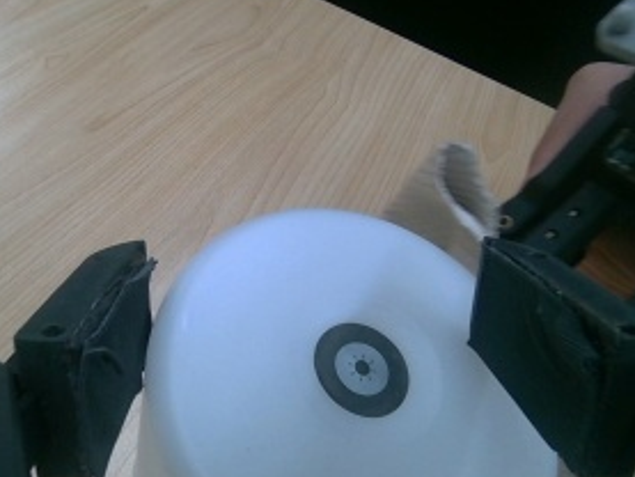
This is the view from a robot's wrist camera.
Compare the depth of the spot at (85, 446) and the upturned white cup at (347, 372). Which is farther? upturned white cup at (347, 372)
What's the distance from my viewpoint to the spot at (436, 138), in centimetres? 37.3
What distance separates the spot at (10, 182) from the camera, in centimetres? 23.5
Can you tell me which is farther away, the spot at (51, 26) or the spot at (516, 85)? spot at (516, 85)
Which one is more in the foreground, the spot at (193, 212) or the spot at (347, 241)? spot at (347, 241)
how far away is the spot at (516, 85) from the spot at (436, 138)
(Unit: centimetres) 21.5
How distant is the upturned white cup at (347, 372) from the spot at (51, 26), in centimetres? 33.8
